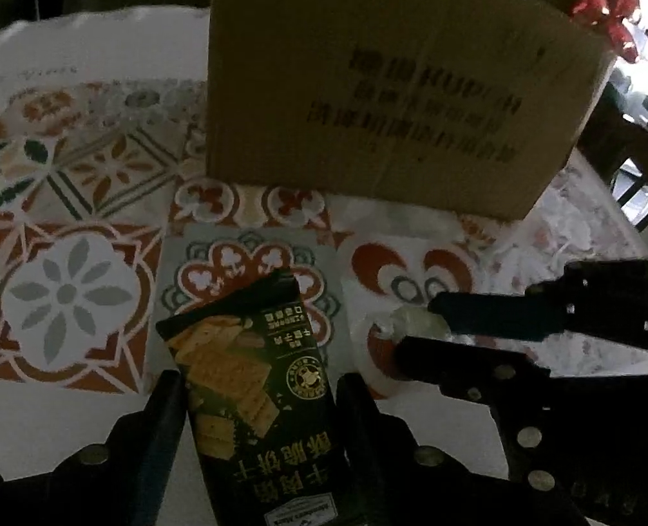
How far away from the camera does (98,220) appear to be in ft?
0.626

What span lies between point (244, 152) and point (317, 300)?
92mm

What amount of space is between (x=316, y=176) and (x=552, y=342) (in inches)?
6.89

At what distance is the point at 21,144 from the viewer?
0.222 meters

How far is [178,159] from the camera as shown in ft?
0.778

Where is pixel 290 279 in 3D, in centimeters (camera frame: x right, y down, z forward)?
(-1.2, 0.5, 13.5)

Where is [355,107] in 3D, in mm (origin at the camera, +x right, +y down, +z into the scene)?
(18, -80, 195)

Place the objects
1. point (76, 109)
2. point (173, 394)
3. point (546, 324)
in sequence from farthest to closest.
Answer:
point (76, 109) → point (546, 324) → point (173, 394)

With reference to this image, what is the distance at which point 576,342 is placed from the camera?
0.703 feet

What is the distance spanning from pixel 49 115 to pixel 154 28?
0.792ft

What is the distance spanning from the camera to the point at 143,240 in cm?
19.0

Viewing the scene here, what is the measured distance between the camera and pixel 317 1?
148mm

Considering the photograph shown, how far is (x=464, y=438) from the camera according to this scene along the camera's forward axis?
0.159 m

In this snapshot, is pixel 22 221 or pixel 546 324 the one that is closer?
pixel 546 324

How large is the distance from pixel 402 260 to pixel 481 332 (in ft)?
0.245

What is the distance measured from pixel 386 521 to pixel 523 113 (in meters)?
0.217

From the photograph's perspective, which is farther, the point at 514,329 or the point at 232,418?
the point at 514,329

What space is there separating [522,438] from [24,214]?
0.841 feet

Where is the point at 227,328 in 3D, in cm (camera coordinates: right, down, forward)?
(-3.0, 2.1, 12.0)

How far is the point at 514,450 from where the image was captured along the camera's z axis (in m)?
0.088

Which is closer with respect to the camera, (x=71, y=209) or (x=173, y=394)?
(x=173, y=394)

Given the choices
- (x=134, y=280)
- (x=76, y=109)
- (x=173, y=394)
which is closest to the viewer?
(x=173, y=394)

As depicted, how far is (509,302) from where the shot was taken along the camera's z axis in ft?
0.475
